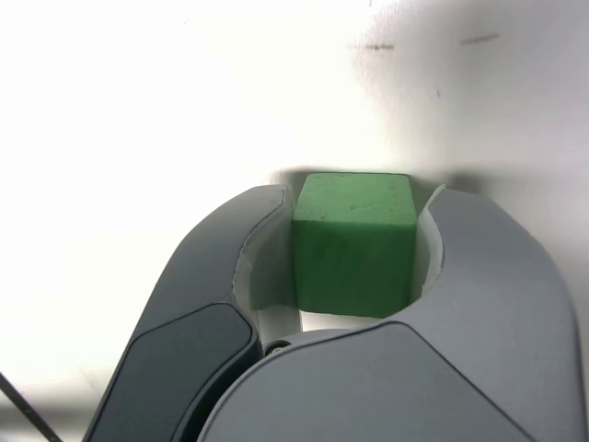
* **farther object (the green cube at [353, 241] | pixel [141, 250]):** pixel [141, 250]
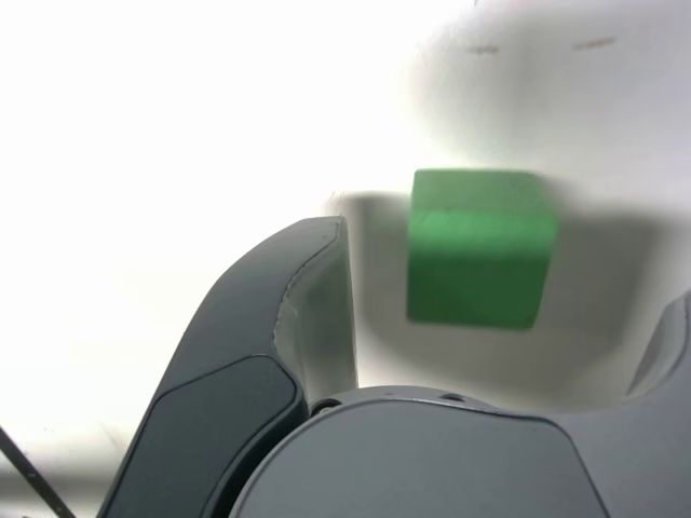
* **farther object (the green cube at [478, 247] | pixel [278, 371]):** green cube at [478, 247]
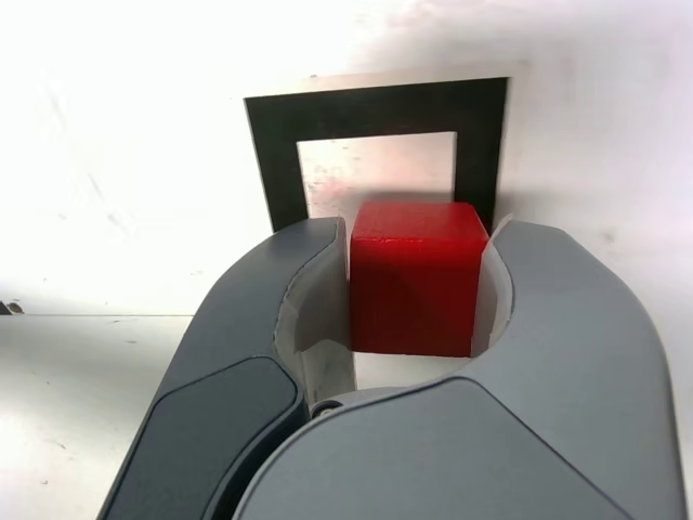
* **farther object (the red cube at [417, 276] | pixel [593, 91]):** pixel [593, 91]
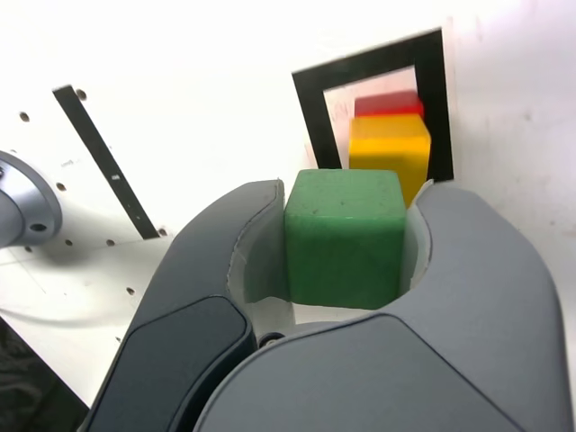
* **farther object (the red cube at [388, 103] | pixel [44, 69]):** pixel [44, 69]
